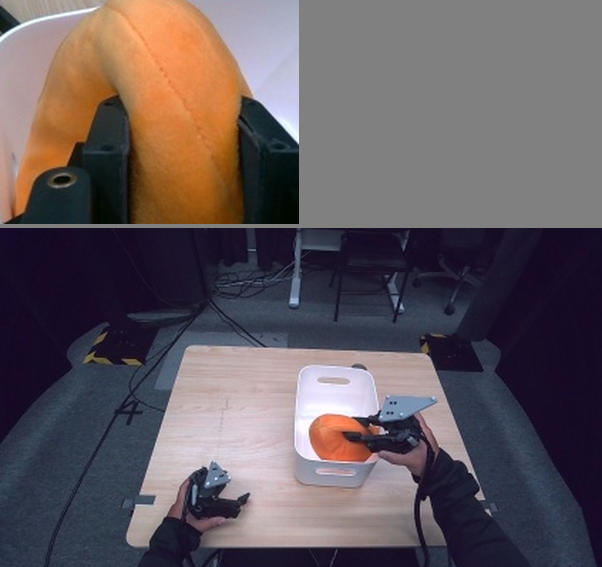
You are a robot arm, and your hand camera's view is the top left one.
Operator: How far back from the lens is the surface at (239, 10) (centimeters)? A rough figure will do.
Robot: around 22 cm
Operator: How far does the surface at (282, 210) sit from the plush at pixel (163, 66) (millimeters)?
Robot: around 41 mm
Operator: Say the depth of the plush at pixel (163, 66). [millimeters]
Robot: around 82 mm
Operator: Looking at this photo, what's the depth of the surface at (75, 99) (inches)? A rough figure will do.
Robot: around 4 in
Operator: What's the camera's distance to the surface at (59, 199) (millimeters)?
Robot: around 62 mm
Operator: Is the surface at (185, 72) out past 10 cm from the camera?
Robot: no
